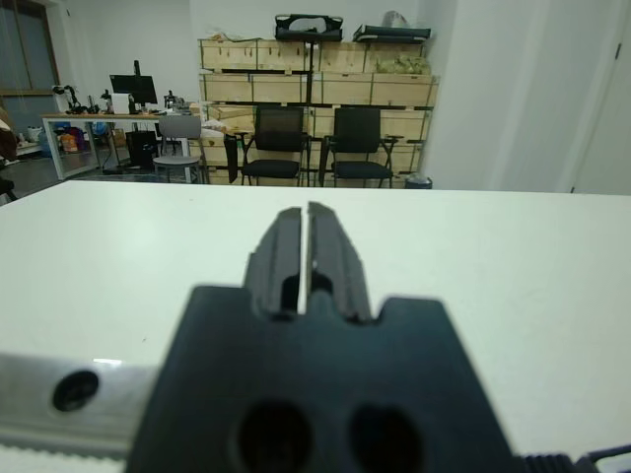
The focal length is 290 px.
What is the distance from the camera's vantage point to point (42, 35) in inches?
137.46

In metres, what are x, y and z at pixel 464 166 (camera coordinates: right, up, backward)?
(1.110, 0.479, -1.936)

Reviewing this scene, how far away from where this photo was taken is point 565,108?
5.377 feet

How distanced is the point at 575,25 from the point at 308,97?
159.3cm

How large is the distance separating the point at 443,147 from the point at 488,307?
1971 millimetres

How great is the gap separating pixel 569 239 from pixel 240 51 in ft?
7.928

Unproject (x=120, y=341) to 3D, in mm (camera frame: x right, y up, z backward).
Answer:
(-135, -79, -221)

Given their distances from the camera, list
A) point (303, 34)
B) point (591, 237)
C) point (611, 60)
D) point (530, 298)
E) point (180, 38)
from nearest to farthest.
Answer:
point (530, 298) < point (591, 237) < point (611, 60) < point (303, 34) < point (180, 38)

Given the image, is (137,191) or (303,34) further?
(303,34)

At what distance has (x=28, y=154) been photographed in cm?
327.6

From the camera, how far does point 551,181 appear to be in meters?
1.785

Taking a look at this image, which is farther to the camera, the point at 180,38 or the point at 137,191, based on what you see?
the point at 180,38

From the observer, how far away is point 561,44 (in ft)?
5.078

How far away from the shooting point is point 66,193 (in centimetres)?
55.7

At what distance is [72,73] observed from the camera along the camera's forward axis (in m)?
3.577

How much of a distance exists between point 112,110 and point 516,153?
3.188m

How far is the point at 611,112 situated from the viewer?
4.890ft

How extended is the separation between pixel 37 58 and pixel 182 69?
190.2 centimetres

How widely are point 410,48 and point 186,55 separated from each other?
2507 mm

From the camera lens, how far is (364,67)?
2140mm

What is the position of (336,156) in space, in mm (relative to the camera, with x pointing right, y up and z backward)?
(275, 584, -2078)

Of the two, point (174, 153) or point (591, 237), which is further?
point (174, 153)

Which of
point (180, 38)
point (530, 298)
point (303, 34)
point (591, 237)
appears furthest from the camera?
point (180, 38)
